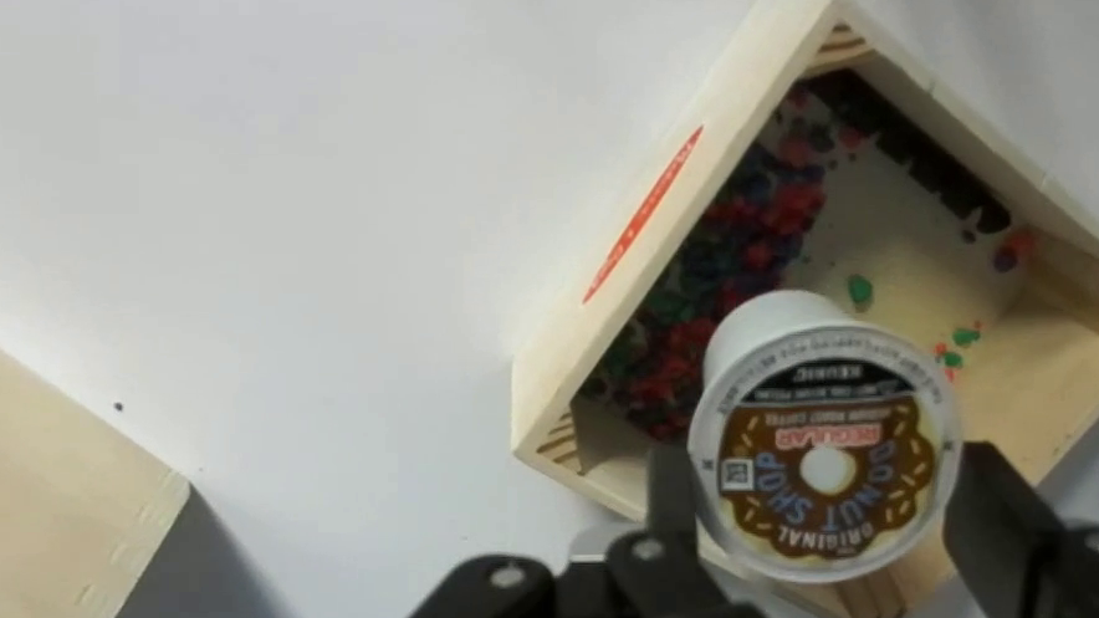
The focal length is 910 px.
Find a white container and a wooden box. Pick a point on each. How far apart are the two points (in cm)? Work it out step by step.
White container: at (824, 428), depth ≈ 17.3 cm
Wooden box: at (1012, 287), depth ≈ 29.6 cm
Offset in the image plane ≈ 9.2 cm
Depth offset = 29.6 − 17.3 = 12.3 cm
Straight-line distance = √(offset in the image plane² + depth offset²) = √(9.2² + 12.3²) = 15.4 cm
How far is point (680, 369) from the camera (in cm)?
29.2
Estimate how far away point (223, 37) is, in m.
0.239
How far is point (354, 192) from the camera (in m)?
0.259
